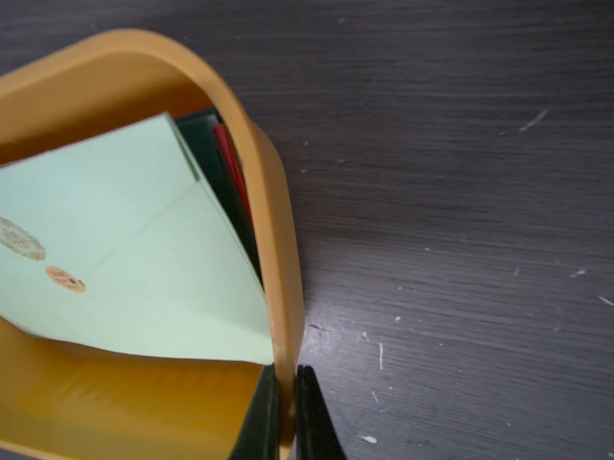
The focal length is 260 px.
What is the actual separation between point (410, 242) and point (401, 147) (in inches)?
1.85

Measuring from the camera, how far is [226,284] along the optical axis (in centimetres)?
10.3

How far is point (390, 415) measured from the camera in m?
0.162

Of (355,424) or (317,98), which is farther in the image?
(355,424)

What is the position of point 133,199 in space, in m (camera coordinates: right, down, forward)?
(-0.061, -0.010, 0.089)

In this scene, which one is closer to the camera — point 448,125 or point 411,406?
point 448,125

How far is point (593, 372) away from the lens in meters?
0.136

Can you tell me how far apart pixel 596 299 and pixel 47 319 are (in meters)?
0.298

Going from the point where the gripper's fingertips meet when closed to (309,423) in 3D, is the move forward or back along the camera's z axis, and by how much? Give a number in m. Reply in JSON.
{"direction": "back", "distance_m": 0.026}

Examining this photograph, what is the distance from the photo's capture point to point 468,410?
15.2 cm

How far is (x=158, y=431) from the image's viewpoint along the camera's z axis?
124 mm

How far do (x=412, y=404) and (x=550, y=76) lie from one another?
17.2cm

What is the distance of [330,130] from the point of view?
14.0 cm

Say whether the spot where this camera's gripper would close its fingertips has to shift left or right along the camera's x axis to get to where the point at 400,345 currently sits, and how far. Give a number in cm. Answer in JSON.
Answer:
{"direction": "right", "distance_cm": 5.8}

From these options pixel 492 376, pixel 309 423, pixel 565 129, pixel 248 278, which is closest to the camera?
pixel 309 423

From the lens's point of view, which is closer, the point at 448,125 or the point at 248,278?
the point at 248,278

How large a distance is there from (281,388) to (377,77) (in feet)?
0.444

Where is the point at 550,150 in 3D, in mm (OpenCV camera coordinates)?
(111, -34, 123)

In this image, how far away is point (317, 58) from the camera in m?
0.135

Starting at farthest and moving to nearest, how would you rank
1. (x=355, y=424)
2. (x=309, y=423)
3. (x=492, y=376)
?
(x=355, y=424)
(x=492, y=376)
(x=309, y=423)

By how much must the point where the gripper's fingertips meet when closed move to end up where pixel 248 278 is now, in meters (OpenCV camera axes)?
(-0.019, -0.034, 0.004)

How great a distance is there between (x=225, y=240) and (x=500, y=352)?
6.08 inches

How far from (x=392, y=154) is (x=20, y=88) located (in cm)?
14.8

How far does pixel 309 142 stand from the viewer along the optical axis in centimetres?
14.3

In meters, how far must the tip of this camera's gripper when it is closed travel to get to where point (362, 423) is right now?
0.105

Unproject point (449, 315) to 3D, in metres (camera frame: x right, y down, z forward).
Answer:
(0.078, 0.044, 0.145)

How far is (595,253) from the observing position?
12.7 cm
